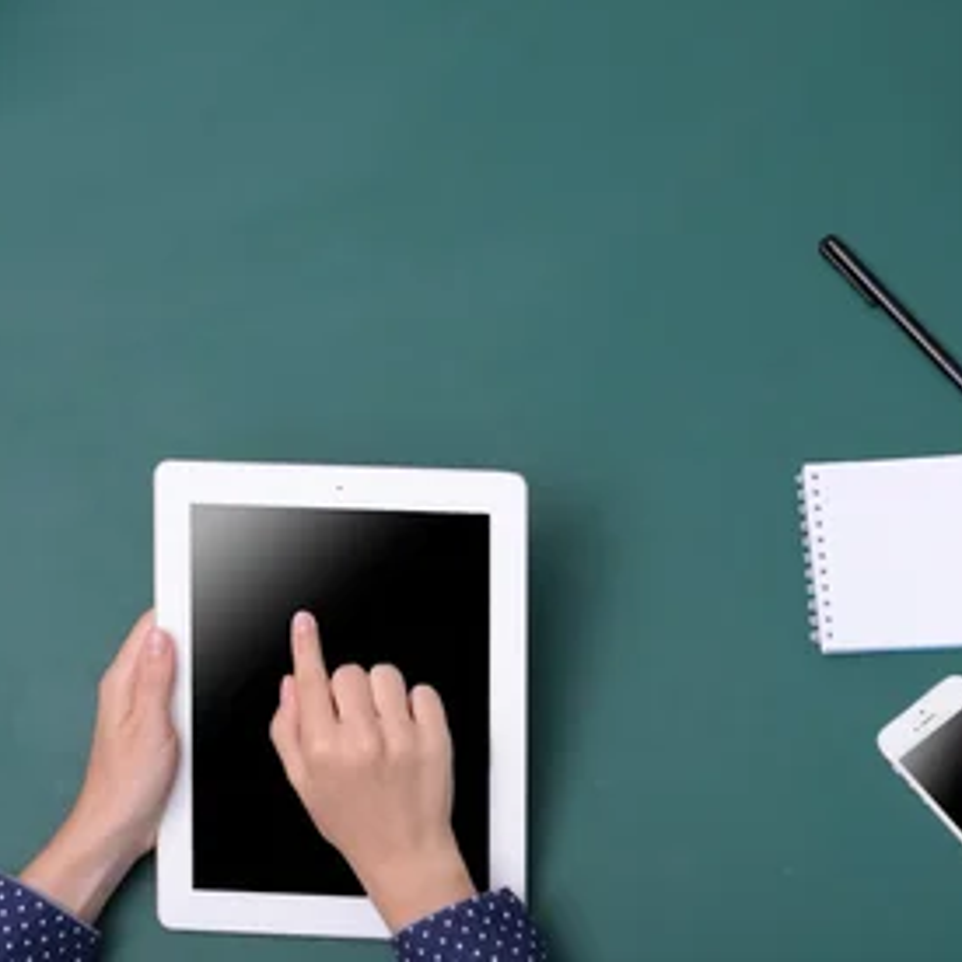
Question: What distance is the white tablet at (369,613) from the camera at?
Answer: 1.40 meters

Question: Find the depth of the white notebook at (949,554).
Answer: 1.42 meters

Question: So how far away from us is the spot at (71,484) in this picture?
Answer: 1.46 meters

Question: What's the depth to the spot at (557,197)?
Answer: 1.48 meters

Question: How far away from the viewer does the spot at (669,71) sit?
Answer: 1.50 meters

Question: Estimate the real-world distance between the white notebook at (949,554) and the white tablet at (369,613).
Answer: 0.30 meters

